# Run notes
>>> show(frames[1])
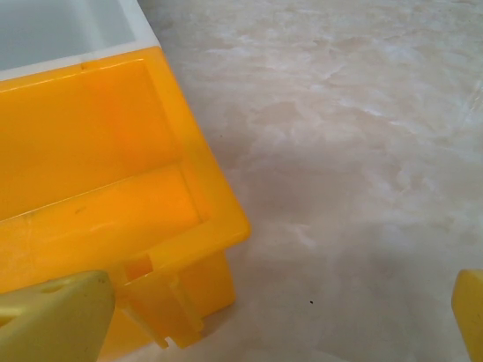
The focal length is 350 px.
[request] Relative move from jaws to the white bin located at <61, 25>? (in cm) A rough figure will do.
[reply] left: 16 cm / up: 5 cm / forward: 20 cm
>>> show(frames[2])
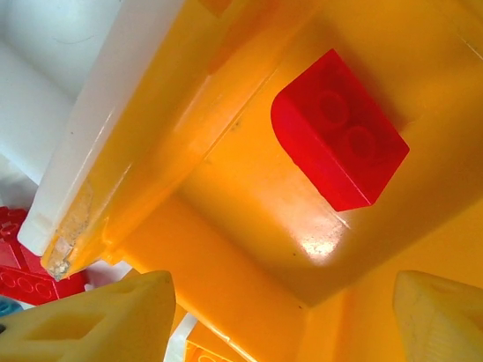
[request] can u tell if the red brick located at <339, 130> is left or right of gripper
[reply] right
